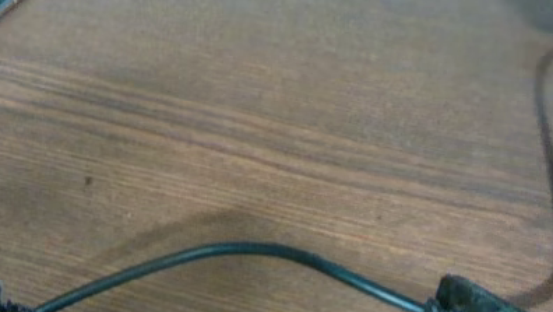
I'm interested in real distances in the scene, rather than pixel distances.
[INFO] direct distance pixel <10, 287>–pixel <299, 94>: 16.7 centimeters.
[INFO] depth reading for pixel <101, 158>: 21.2 centimeters.
[INFO] pixel <94, 297> z-depth: 17.4 centimeters.
[INFO] pixel <370, 197> to pixel <233, 298> dist: 7.8 centimeters.
[INFO] closer: pixel <233, 298> or pixel <238, 181>: Pixel <233, 298>.
[INFO] pixel <299, 94>/pixel <370, 197> closer to camera: Pixel <370, 197>.
